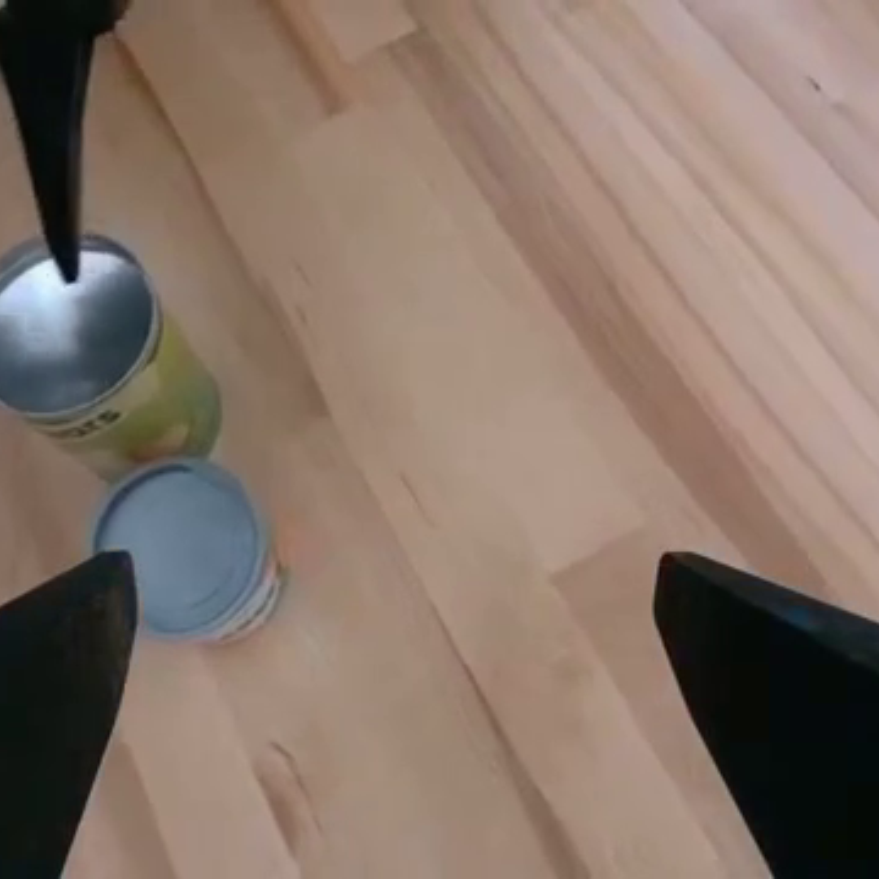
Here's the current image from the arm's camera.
Set the gripper width for the can at (81, 357): how wide is it in cm? Return JSON. Answer: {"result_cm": 5.7}
Next: overall length of the can at (81, 357). Give it in cm. Return JSON. Answer: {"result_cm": 8.5}
